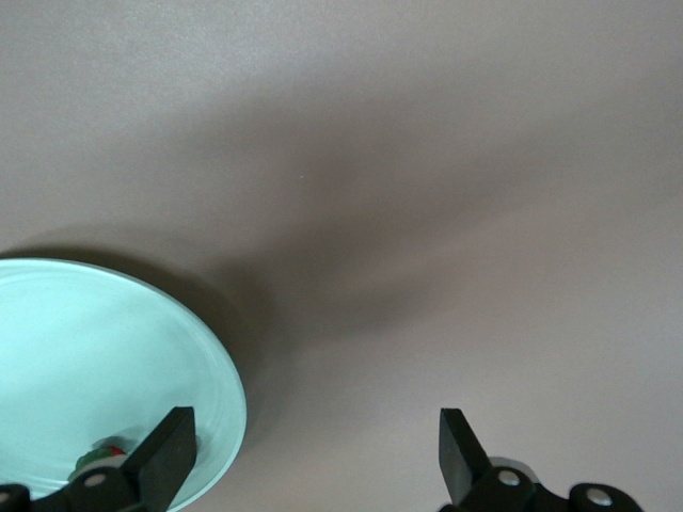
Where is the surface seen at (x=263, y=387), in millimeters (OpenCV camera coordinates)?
(-55, 85, 277)

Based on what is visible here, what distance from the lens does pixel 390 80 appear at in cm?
21.4

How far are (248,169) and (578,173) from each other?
0.198 meters

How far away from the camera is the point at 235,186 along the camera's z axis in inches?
8.75

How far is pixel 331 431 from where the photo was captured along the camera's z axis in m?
0.303

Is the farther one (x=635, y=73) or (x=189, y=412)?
(x=635, y=73)

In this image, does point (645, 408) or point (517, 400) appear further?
point (645, 408)

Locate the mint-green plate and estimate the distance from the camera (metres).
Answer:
[97,353], 0.242 metres

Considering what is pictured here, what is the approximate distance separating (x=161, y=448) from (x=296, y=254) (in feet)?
0.451

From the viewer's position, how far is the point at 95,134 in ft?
0.662

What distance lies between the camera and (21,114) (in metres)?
0.194

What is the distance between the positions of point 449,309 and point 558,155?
4.57 inches

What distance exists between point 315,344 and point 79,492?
0.583ft

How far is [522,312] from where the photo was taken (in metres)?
0.288

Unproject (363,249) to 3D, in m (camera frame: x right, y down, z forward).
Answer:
(0.011, -0.007, 0.249)

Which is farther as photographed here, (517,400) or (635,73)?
(517,400)

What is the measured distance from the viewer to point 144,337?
24.2 centimetres

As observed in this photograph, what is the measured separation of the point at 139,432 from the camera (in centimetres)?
26.6
